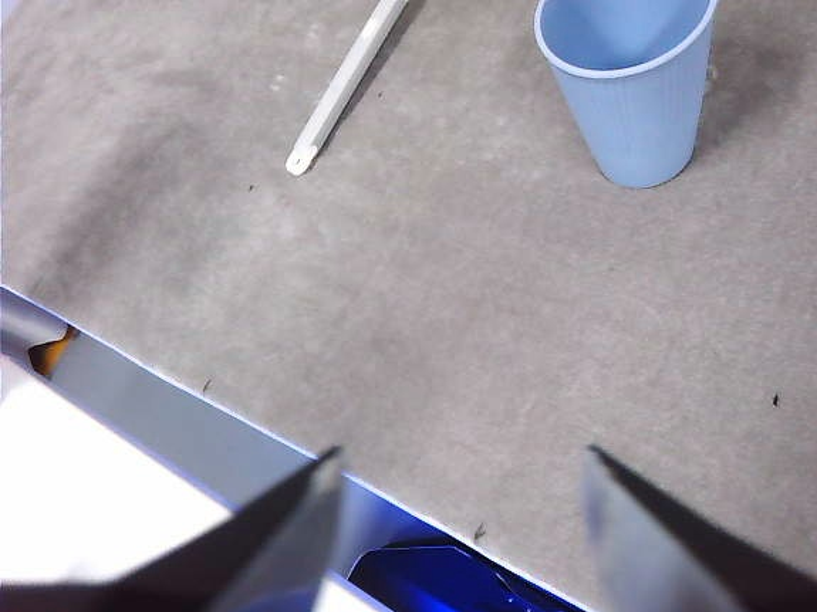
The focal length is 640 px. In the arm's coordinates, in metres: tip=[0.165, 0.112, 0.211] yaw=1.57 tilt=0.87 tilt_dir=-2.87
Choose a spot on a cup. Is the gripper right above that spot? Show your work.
Cup: pixel (655, 70)
Where the gripper would land: (592, 570)
Offset right in the picture ≈ 0.057 m
Offset up in the picture ≈ 0.186 m
Picture right, in the arm's axes = (cos(yaw), sin(yaw)) = (cos(1.57), sin(1.57)) = (0.001, 1.000)
Picture up, in the arm's axes = (-sin(yaw), cos(yaw)) = (-1.000, 0.001)
Move = offset right × picture right + offset up × picture up = 0.057 × (0.001, 1.000) + 0.186 × (-1.000, 0.001) = (-0.186, 0.057) m
Goal = tip + move = (0.165, 0.112) + (-0.186, 0.057) = (-0.021, 0.169) m
Length of the move = √((-0.186)² + 0.057²) = 0.195 m
Lined up (within 0.02 m)? 0.195 ≥ 0.02, so no
